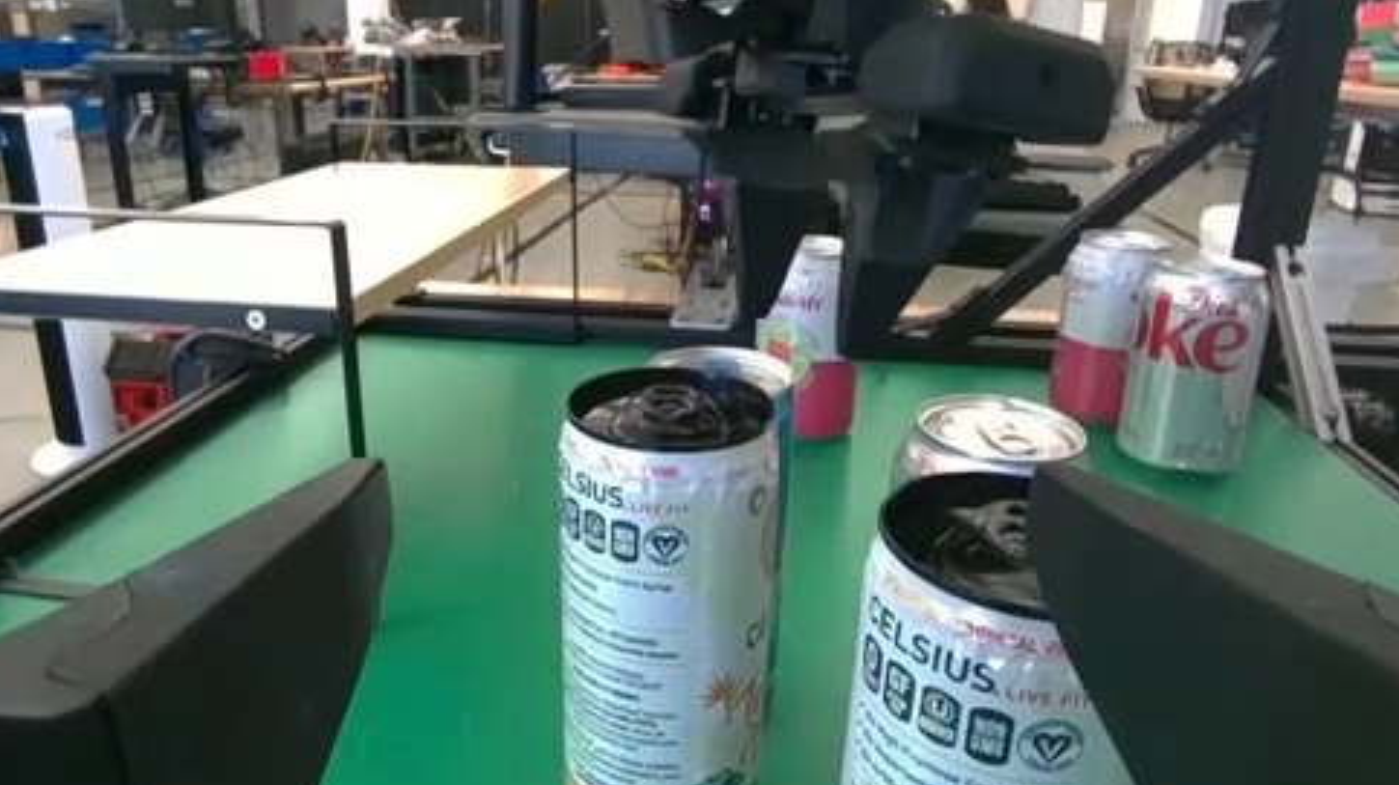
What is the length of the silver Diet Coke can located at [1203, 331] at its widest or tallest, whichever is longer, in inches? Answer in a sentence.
I'd put the silver Diet Coke can located at [1203, 331] at 5.0 in.

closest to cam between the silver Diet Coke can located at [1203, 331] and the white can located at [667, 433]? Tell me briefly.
the white can

